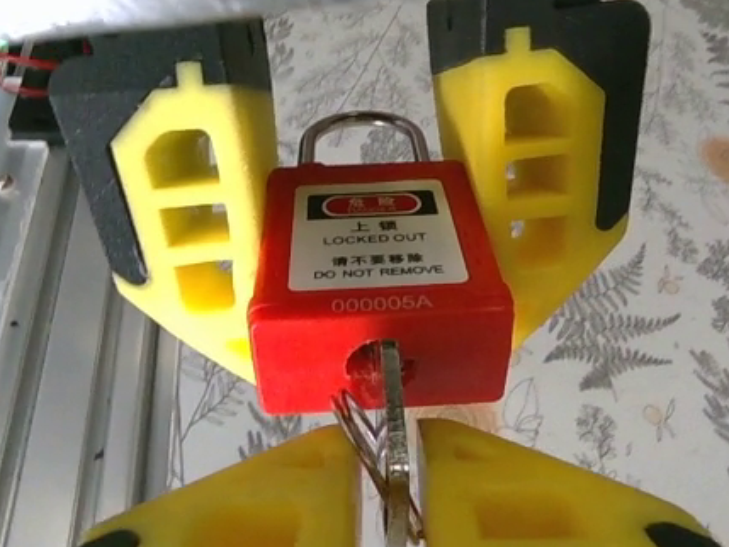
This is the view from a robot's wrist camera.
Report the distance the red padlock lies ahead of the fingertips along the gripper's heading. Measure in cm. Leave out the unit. 1.4
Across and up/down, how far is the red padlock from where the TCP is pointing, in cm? 0.0 left, 1.9 up
